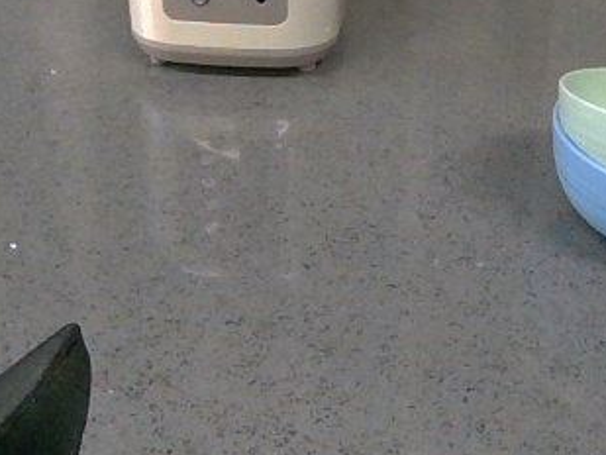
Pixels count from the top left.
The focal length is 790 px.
The depth of the spot at pixel (x=310, y=297) is 36cm.
The distance between the camera and the spot at pixel (x=503, y=381) comes out to 32cm.
In the real scene, the spot at pixel (x=428, y=426) and the spot at pixel (x=240, y=371) are separated by 8cm, point to point.
The depth of the spot at pixel (x=112, y=120) is 50cm.
The scene depth at the spot at pixel (x=428, y=426) is 30cm.
